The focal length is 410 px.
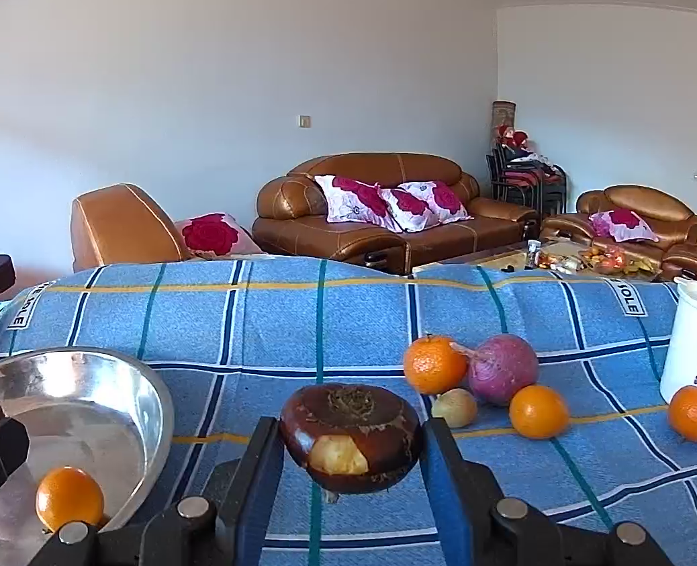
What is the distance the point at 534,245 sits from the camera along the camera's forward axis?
170.9cm

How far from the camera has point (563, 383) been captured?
30.0cm

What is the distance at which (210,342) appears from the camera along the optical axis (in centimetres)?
32.9

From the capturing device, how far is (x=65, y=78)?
1.699 m

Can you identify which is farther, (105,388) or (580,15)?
(580,15)

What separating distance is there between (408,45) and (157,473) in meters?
3.784

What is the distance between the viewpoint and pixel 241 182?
259.4cm

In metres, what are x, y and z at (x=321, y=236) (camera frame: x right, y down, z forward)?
(-0.144, -0.251, 2.190)

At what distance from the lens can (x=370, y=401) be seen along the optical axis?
0.378 feet

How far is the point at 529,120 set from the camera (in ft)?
12.764

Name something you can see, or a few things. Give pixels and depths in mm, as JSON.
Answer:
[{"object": "small yellow-brown fruit", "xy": [455, 407], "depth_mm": 250}, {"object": "bowl", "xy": [129, 391], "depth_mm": 252}, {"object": "purple fruit", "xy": [503, 364], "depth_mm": 261}]

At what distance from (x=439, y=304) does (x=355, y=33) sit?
10.444ft

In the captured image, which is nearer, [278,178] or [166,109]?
[166,109]

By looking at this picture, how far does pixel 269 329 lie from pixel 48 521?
8.95 inches

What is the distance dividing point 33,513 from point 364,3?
3.589m

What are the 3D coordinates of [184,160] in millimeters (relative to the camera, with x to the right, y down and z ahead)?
(-997, -769, 2315)

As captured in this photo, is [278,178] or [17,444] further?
[278,178]

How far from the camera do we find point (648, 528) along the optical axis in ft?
0.494
